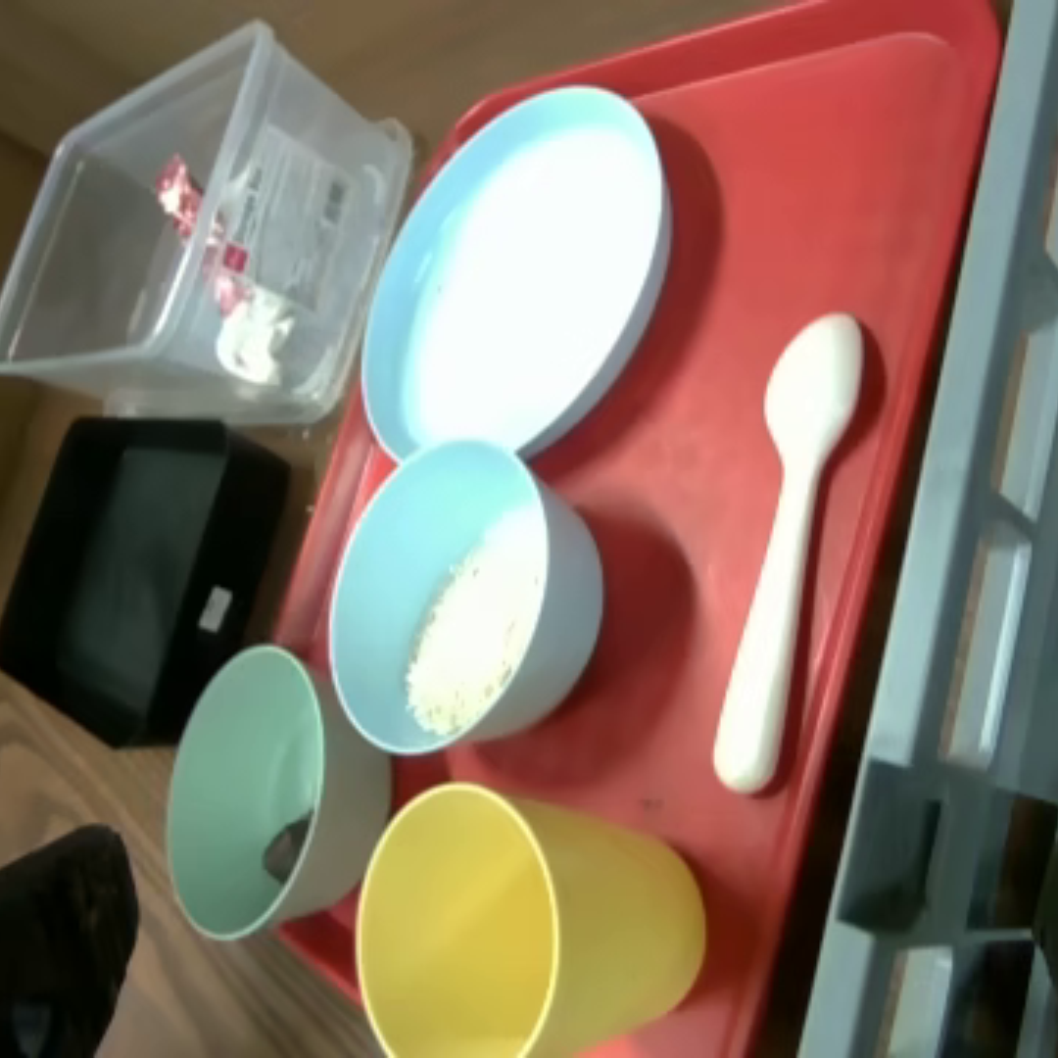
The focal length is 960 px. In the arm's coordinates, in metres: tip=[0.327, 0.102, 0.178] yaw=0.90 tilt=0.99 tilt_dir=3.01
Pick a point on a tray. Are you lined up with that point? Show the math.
Tray: pixel (891, 354)
Where the gripper would land if lowered vertically: (980, 889)
Offset right in the picture ~ -0.026 m
Offset up in the picture ~ 0.160 m
Picture right, in the arm's axes = (cos(yaw), sin(yaw)) = (cos(0.90), sin(0.90)) = (0.622, 0.783)
Picture up, in the arm's axes = (-sin(yaw), cos(yaw)) = (-0.783, 0.622)
Move = offset right * picture right + offset up * picture up = -0.026 * (0.622, 0.783) + 0.160 * (-0.783, 0.622) = (-0.141, 0.079) m
Target = tip + move = (0.327, 0.102) + (-0.141, 0.079) = (0.186, 0.181) m
Distance to move = sqrt((-0.141)**2 + 0.079**2) = 0.162 m
Lined up (within 0.02 m)? 0.162 >= 0.02, so no
